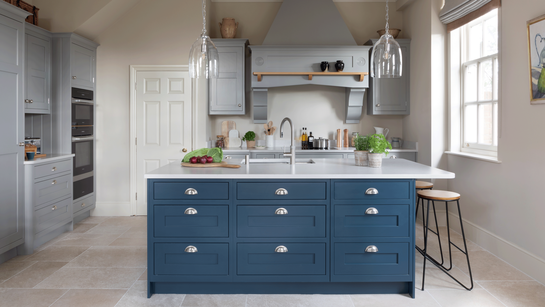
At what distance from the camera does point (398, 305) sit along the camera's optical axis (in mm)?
2340

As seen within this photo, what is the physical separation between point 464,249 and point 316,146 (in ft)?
7.30

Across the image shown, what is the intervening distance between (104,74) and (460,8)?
447cm

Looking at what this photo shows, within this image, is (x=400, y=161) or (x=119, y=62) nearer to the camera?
(x=400, y=161)

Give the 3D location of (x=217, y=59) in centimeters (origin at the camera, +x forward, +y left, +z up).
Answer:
(229, 37, 64)

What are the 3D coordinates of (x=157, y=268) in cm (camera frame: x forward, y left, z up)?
(243, 83, -82)

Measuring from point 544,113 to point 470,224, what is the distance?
1.47 metres

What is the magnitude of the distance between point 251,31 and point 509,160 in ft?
12.1

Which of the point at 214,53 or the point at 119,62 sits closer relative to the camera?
the point at 214,53

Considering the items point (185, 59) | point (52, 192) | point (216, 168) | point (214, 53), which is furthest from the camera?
point (185, 59)

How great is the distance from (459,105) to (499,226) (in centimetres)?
151

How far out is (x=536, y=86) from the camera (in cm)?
269

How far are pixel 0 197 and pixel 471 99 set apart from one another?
480 cm

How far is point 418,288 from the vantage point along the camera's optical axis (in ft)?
8.46

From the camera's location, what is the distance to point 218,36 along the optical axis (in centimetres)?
503

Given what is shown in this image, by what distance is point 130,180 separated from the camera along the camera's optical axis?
4719 mm

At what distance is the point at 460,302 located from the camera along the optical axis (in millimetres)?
2361

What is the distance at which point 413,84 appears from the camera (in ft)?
15.2

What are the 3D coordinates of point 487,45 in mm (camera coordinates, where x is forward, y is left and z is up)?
(3523, -2237, 1125)

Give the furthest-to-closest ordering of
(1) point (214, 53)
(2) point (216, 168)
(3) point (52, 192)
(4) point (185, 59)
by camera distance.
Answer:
(4) point (185, 59) → (3) point (52, 192) → (2) point (216, 168) → (1) point (214, 53)

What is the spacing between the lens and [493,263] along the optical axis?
3.04m

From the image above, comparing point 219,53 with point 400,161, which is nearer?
point 400,161

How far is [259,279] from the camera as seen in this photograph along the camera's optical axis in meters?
2.44
